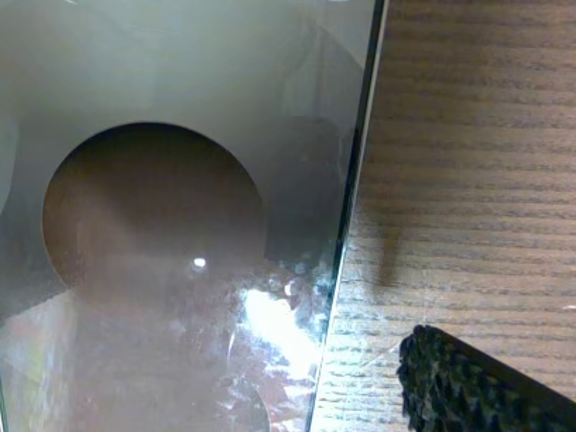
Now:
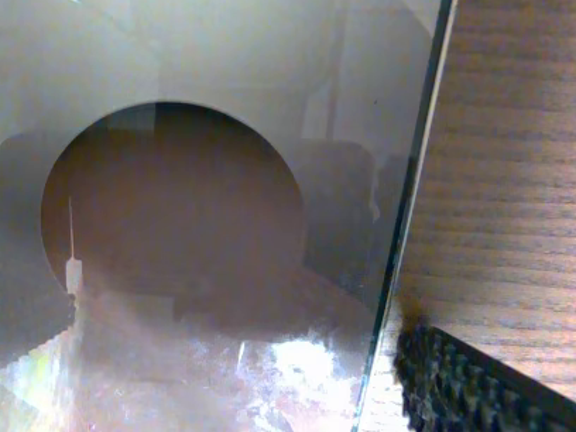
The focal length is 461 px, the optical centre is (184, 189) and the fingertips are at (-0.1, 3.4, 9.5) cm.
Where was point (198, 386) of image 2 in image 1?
[179, 362]
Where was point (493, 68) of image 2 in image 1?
[422, 90]
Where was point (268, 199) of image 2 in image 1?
[236, 202]
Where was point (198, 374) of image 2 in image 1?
[178, 351]
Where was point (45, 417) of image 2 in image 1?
[47, 392]
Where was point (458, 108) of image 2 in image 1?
[396, 123]
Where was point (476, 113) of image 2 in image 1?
[411, 127]
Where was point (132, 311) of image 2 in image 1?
[121, 297]
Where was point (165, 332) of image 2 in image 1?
[150, 315]
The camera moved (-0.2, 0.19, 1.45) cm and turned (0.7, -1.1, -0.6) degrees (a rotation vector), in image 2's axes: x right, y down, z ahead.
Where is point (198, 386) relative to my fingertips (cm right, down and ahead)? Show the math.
Match in image 1: (179, 362)
Lens distortion: small
Corrected for the turn = (179, 362) rotated by (-0.7, 1.1, 0.6) degrees = (186, 368)
Parallax in y = 368 - 386 = -18 px
Pixels from centre = 368 - 189 = 179 px
Depth = (focal length · move down - pixels from centre · move ahead) / parallax = (461 · 0.19 - 179 · 1.45) / (-18) = (87.59 - 259.55) / (-18) = -171.96 / (-18) = 9.6 cm
Right of the camera = (x - centre x) · depth / focal length = (198 - 184) · 9.6 / 461 = 0.3 cm
Down from the camera = (y - centre y) · depth / focal length = (386 - 189) · 9.6 / 461 = 4.1 cm
From the fingertips = (right, down, depth) - fingertips = (0.3, 4.1, 9.6) - (-0.1, 3.4, 9.5) = (0.4, 0.7, 0.1) cm
Between the fingers? yes
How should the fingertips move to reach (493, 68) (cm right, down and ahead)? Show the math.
Match in image 1: (422, 90)
Lens distortion: small
Corrected for the turn = (422, 90) rotated by (-0.7, 1.1, 0.6) degrees = (434, 97)
Parallax in x = 434 - 493 = -59 px
Pixels from centre = 434 - 184 = 250 px
Depth = (focal length · move right - pixels from centre · move ahead) / parallax = (461 · (-0.2) - 250 · 1.45) / (-59) = (-92.2 - 362.5) / (-59) = -454.7 / (-59) = 7.7 cm
Right of the camera = (x - centre x) · depth / focal length = (493 - 184) · 7.7 / 461 = 5.2 cm
Down from the camera = (y - centre y) · depth / focal length = (68 - 189) · 7.7 / 461 = -2.0 cm
From the fingertips = (right, down, depth) - fingertips = (5.2, -2.0, 7.7) - (-0.1, 3.4, 9.5) = (5.3, -5.4, -1.8) cm
Between the fingers? no
